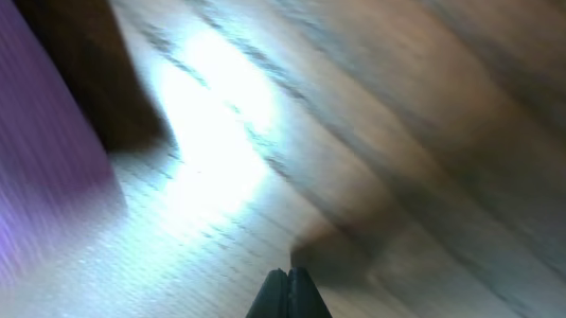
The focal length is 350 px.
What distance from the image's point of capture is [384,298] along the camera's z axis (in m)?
0.09

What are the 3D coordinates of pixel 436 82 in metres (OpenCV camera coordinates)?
(0.029, -0.015, 0.066)

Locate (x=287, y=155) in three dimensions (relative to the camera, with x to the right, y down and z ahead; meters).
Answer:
(0.001, -0.001, 0.083)

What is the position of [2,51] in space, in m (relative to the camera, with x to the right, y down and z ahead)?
(-0.062, -0.024, 0.076)

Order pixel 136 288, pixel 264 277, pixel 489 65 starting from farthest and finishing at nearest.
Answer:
pixel 136 288
pixel 264 277
pixel 489 65

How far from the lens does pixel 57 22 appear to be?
0.09m

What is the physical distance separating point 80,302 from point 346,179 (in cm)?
13.5

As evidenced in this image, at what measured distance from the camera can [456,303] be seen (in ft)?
0.29

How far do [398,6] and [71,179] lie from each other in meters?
0.09

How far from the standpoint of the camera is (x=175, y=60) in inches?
3.18

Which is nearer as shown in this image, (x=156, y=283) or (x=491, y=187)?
(x=491, y=187)

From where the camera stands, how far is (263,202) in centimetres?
9.2

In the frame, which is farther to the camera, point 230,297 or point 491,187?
point 230,297

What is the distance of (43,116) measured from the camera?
3.20 inches

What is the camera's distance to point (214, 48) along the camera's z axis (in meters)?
0.08

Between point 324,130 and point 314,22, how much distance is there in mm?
23

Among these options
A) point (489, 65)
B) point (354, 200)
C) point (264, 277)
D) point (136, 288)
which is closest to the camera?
point (489, 65)

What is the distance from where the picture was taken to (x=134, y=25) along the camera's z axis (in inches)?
3.14

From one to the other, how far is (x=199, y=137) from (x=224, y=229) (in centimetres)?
2.9

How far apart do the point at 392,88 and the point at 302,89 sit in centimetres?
1.9

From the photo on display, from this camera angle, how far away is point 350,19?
0.216ft

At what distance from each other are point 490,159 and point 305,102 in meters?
0.04

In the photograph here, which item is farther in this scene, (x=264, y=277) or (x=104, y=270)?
(x=104, y=270)
